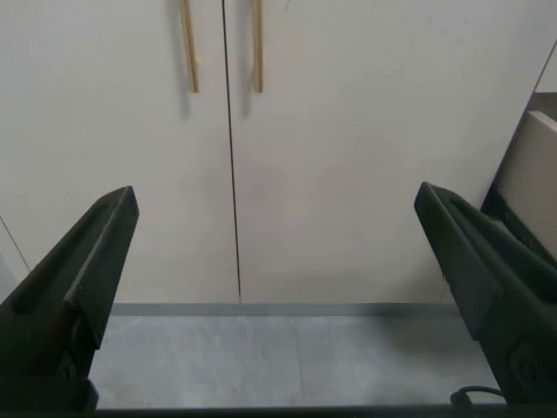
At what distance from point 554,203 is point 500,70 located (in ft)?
0.607

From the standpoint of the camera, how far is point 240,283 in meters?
0.724

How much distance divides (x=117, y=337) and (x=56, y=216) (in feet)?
1.093

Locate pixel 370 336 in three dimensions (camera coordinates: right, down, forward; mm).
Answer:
(196, 277, 830)

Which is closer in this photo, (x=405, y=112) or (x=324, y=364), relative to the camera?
(x=405, y=112)

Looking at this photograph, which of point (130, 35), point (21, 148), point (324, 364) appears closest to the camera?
point (130, 35)

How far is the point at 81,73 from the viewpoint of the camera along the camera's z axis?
466 millimetres

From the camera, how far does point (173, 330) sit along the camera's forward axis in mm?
816

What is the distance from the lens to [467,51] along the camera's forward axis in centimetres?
48.4

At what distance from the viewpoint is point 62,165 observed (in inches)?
21.41

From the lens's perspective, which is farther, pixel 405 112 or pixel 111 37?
pixel 405 112

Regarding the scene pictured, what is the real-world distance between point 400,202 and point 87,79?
1.619 feet

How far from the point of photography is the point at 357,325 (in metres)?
0.849

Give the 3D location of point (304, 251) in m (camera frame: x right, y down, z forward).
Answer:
(0.043, 0.076, 0.679)

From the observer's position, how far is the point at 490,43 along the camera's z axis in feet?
1.572

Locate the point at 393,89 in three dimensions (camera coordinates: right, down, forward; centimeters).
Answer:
(14.9, -15.5, 50.7)

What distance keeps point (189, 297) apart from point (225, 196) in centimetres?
26.3

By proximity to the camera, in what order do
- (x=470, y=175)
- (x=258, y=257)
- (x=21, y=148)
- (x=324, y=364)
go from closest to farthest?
1. (x=21, y=148)
2. (x=470, y=175)
3. (x=258, y=257)
4. (x=324, y=364)

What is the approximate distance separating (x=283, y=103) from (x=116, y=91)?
22.2cm

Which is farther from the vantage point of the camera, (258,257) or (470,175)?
(258,257)

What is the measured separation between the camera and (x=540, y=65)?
0.501 meters

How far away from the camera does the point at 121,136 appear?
52.3 centimetres

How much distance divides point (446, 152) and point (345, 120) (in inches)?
6.43
